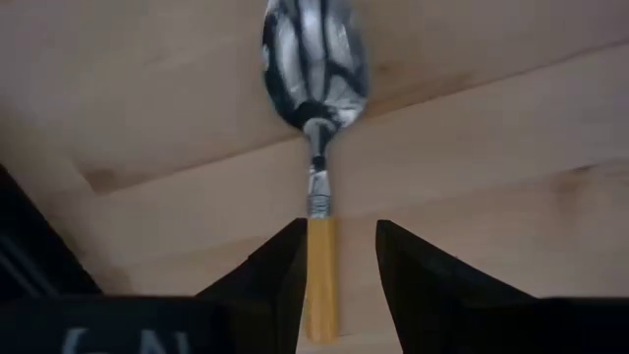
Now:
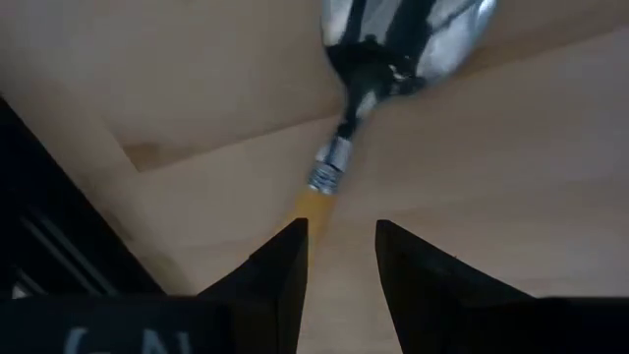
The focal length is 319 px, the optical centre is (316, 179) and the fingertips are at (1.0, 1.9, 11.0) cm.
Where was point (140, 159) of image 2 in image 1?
[97, 184]
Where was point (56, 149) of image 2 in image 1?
[19, 175]
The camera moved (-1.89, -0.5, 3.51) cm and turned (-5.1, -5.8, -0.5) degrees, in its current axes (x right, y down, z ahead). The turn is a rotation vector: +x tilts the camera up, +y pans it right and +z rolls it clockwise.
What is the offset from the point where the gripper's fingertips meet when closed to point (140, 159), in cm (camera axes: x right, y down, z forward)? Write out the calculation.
Same point in image 1: (97, 184)
Lens distortion: small
Corrected for the turn = (97, 184) rotated by (5.1, 5.8, 0.5) degrees = (141, 154)
Shift in y = 154 - 159 = -5 px, too small to triangulate
Estimated depth ≈ 14.5 cm
Right of the camera = (x - centre x) · depth / focal length = (140 - 316) · 14.5 / 319 = -8.0 cm
Down from the camera = (y - centre y) · depth / focal length = (159 - 179) · 14.5 / 319 = -0.9 cm
From the fingertips = (right, down, depth) - fingertips = (-8.0, -0.9, 14.5) - (1.0, 1.9, 11.0) = (-9.0, -2.8, 3.5) cm
Would the fingertips close on that exact spot? no
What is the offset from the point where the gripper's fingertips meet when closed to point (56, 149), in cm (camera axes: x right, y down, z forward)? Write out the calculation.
Same point in image 1: (19, 175)
Lens distortion: small
Corrected for the turn = (19, 175) rotated by (5.1, 5.8, 0.5) degrees = (73, 146)
Shift in x = 73 - 56 = 17 px
Pixels from centre = 73 - 316 = -243 px
Depth = (focal length · move right - pixels from centre · move ahead) / shift = (319 · (-1.89) - (-243) · 3.51) / 17 = (-602.91 - (-852.93)) / 17 = 250.02 / 17 = 14.7 cm
Right of the camera ≈ -12.2 cm
Down from the camera ≈ -1.4 cm
From the fingertips = (right, down, depth) - fingertips = (-12.2, -1.4, 14.7) - (1.0, 1.9, 11.0) = (-13.2, -3.3, 3.7) cm
Would the fingertips close on that exact spot? no
